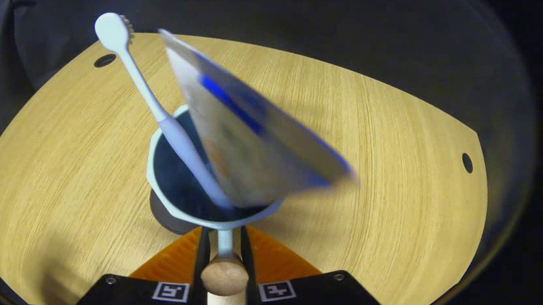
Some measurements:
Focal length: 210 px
Depth of the spot at (389, 64) from the viewer? Approx. 336 millimetres
Depth of the spot at (121, 137) from the viewer? Approx. 203 millimetres
Depth of the spot at (373, 109) from the viewer? Approx. 326 millimetres
Depth of the spot at (351, 39) from the viewer? Approx. 314 millimetres
Depth of the spot at (128, 0) from the viewer? Approx. 270 millimetres
Depth of the spot at (147, 276) from the viewer? Approx. 70 millimetres
Check: the spot at (128, 173) nearer than 300 millimetres to camera? (Y/N) Y
Estimate, in the real 3D scene, the distance from the spot at (128, 173) to the spot at (351, 39). Approx. 419 millimetres
